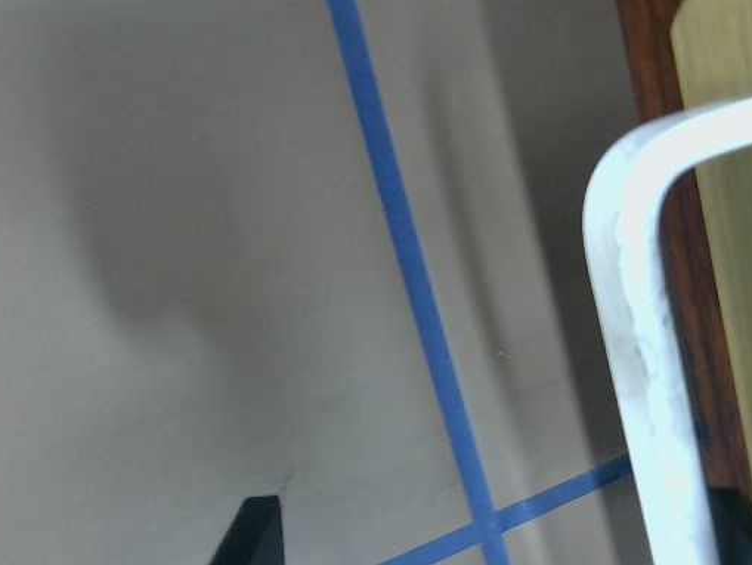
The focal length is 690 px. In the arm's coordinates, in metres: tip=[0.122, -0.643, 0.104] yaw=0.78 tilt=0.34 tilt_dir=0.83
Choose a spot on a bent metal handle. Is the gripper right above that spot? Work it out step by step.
Bent metal handle: at (647, 346)
Where the gripper would land: (375, 390)
Error right in the image ≈ 0.020 m
Error up in the image ≈ 0.044 m
Image right, in the arm's axes = (cos(yaw), sin(yaw)) = (cos(0.78), sin(0.78)) = (0.711, 0.703)
Image up, in the arm's axes = (-sin(yaw), cos(yaw)) = (-0.703, 0.711)
Move = error right · image right + error up · image up = 0.020 · (0.711, 0.703) + 0.044 · (-0.703, 0.711) = (-0.017, 0.045) m
Target = tip + move = (0.122, -0.643) + (-0.017, 0.045) = (0.105, -0.598) m
Length of the move = √((-0.017)² + 0.045²) = 0.048 m
Lined up (within 0.02 m)? 0.048 ≥ 0.02, so no
